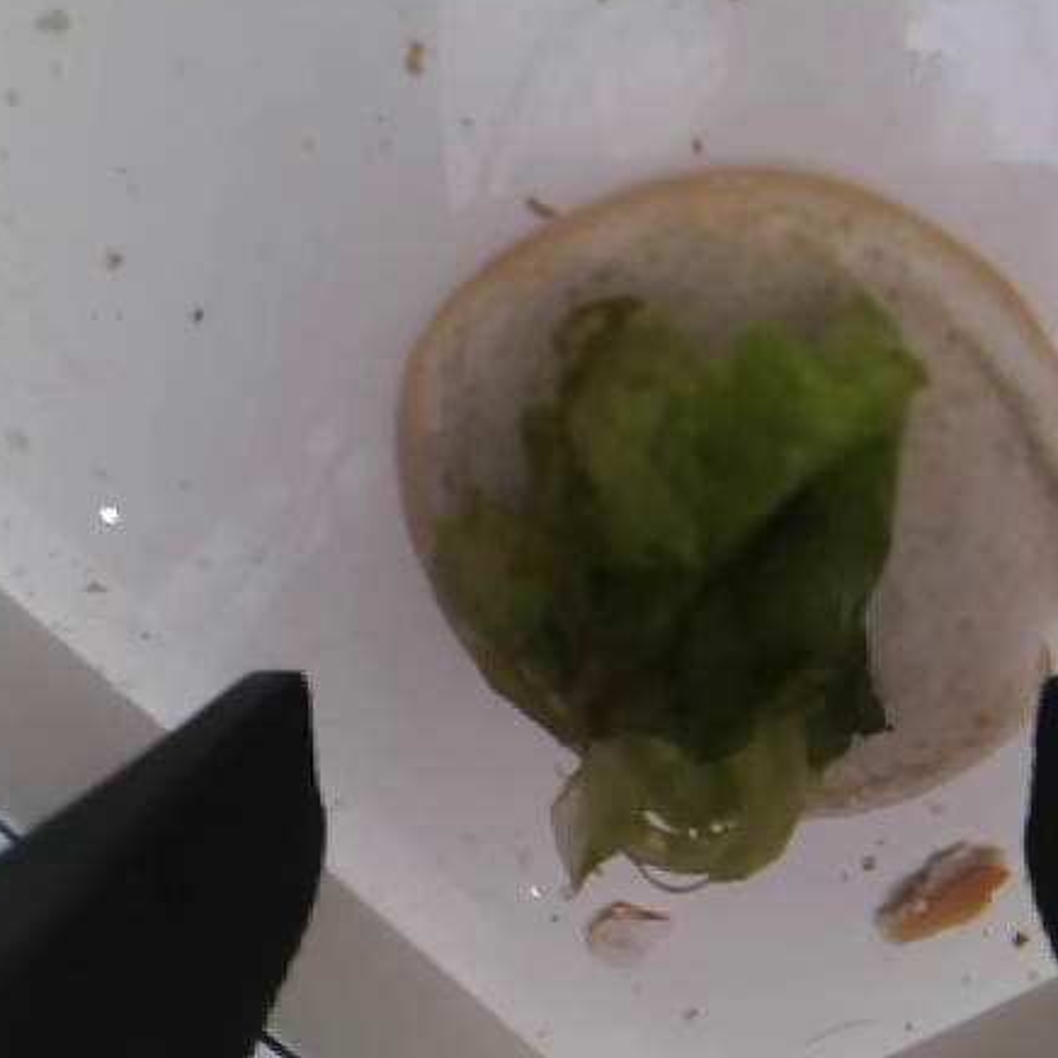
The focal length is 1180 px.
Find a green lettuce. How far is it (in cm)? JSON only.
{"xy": [666, 598], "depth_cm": 12.9}
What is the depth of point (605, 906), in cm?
20.1
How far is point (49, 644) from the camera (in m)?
0.188
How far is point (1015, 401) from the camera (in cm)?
14.5
